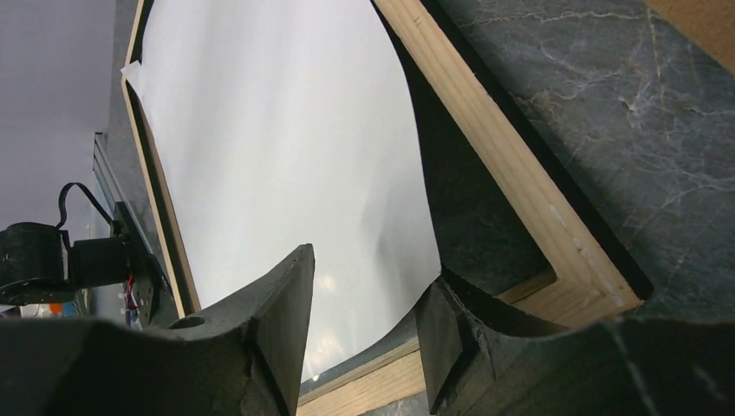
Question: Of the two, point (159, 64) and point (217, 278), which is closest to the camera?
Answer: point (217, 278)

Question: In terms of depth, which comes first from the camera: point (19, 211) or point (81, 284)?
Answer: point (81, 284)

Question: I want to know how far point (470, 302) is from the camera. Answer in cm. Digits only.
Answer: 9

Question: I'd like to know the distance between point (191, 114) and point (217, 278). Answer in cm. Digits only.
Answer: 15

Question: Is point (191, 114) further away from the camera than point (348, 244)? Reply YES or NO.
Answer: YES

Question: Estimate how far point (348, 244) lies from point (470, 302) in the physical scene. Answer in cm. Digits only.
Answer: 11

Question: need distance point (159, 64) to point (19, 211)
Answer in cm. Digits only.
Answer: 52

